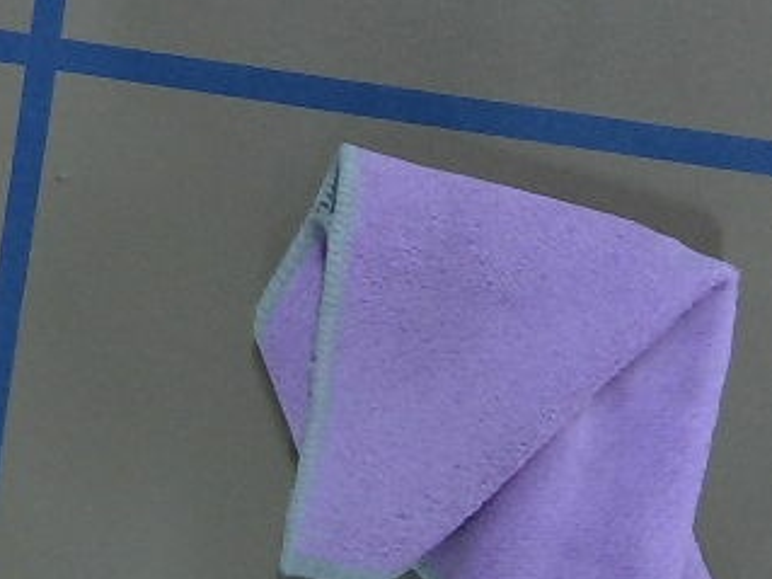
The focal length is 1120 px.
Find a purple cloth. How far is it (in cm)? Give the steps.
Location: (494, 359)
Edge pixels: (298, 473), (702, 466)
Size in the image = sqrt((702 - 298)^2 + (473 - 466)^2) = 404 px
Physical size ≈ 11.2 cm
Distance = focal length * physical size / size in the image = 1120 * 11.2 / 404 = 31.0 cm
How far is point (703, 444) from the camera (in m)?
0.310
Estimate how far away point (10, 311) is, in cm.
35.6
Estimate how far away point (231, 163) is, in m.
0.346
